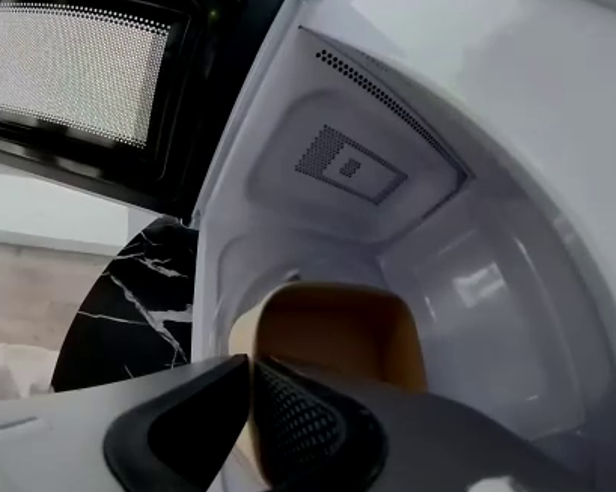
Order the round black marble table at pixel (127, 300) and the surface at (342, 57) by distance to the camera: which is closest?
the surface at (342, 57)
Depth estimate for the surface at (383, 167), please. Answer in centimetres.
24.7 centimetres
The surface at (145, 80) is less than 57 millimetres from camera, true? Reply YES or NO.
NO
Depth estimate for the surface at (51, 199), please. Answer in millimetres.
535 millimetres
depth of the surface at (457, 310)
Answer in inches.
11.0 inches
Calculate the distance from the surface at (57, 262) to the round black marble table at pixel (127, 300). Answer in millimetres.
833 millimetres
